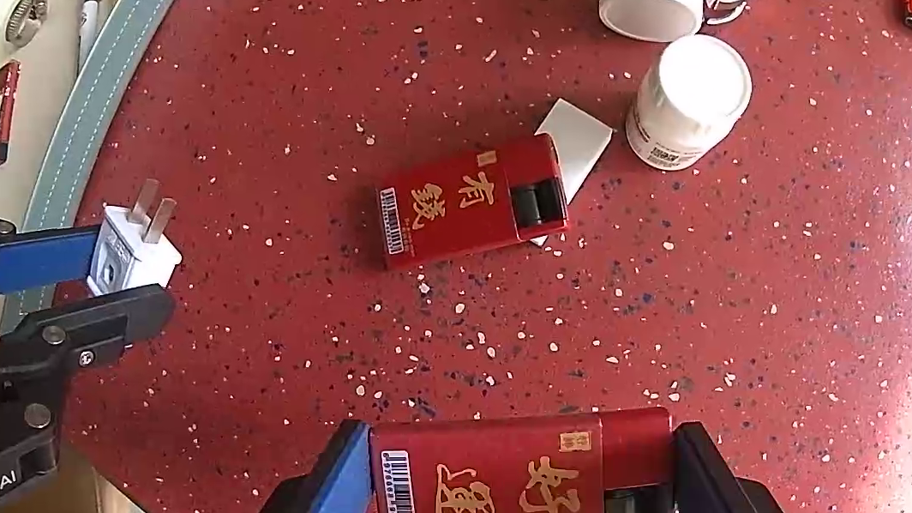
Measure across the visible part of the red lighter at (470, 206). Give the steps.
Real size ≈ 3.4 cm
Endpoints: (457, 155), (482, 250)
Size in the image = √((482 − 457)² + (250 − 155)²) = 98 px
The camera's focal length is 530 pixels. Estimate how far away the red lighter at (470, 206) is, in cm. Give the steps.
Distance from the camera = focal length × real size / size in the image = 530 × 3.4 / 98 = 18.4 cm
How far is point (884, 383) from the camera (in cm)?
18.8
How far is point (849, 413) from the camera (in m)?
0.188
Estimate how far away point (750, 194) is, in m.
0.190
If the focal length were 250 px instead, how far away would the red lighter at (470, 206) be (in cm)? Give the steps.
Distance from the camera = focal length × real size / size in the image = 250 × 3.4 / 98 = 8.7 cm
